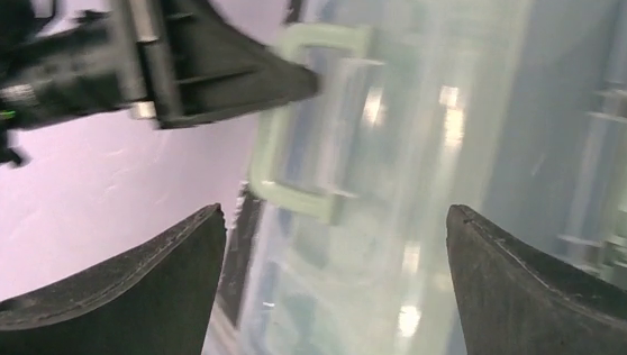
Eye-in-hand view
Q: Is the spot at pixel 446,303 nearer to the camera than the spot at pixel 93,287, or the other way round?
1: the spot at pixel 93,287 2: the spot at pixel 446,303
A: 1
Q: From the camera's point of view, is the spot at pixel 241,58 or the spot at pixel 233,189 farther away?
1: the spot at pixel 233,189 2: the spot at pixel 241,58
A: 1
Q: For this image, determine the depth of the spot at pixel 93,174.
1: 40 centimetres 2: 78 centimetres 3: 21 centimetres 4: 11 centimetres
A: 2
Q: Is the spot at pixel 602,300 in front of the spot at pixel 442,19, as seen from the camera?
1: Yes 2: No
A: 1
